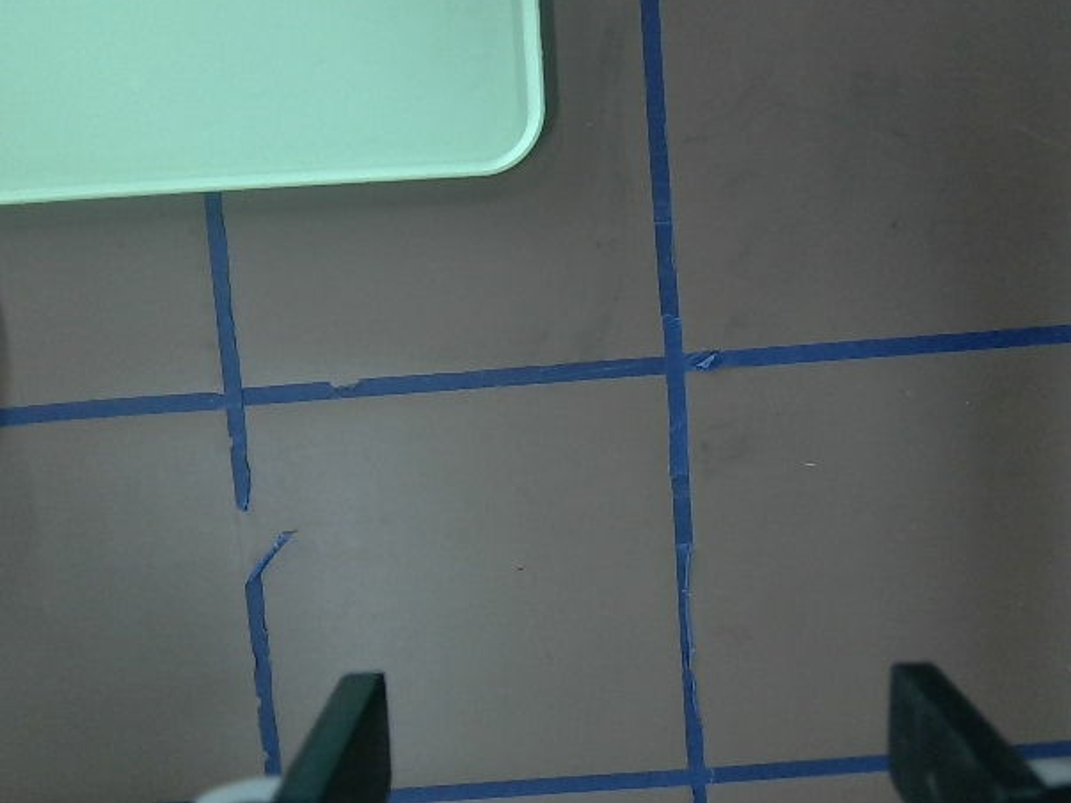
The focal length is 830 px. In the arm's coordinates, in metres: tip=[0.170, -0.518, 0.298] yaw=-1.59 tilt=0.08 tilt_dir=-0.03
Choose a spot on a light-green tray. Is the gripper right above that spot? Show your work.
Light-green tray: at (155, 77)
Spot straight below the gripper: (598, 481)
Error right in the image ≈ -0.232 m
Error up in the image ≈ 0.224 m
Image right, in the arm's axes = (cos(yaw), sin(yaw)) = (cos(-1.59), sin(-1.59)) = (-0.019, -1.000)
Image up, in the arm's axes = (-sin(yaw), cos(yaw)) = (1.000, -0.019)
Move = error right × image right + error up × image up = -0.232 × (-0.019, -1.000) + 0.224 × (1.000, -0.019) = (0.228, 0.228) m
New position = tip + move = (0.170, -0.518) + (0.228, 0.228) = (0.398, -0.290) m
Length of the move = √(0.228² + 0.228²) = 0.322 m
Lined up (within 0.02 m)? 0.322 ≥ 0.02, so no
